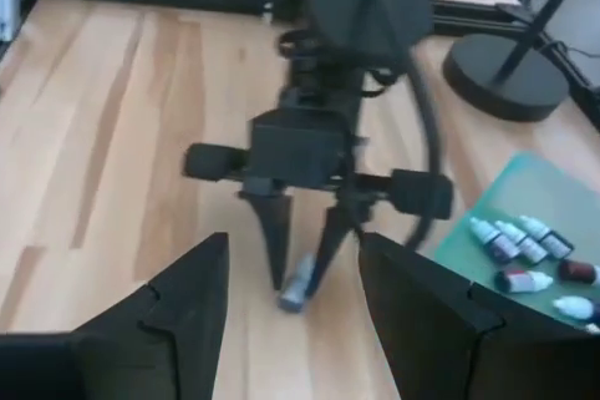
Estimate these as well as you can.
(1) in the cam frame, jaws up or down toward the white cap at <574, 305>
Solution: down
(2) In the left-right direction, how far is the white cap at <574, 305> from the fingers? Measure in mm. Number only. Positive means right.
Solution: 250
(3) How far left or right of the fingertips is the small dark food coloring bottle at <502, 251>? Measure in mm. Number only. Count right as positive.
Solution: 204
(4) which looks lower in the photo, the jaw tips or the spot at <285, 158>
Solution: the jaw tips
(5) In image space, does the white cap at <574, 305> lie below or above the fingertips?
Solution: below
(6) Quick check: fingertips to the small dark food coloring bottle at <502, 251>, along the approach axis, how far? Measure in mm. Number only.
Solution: 211
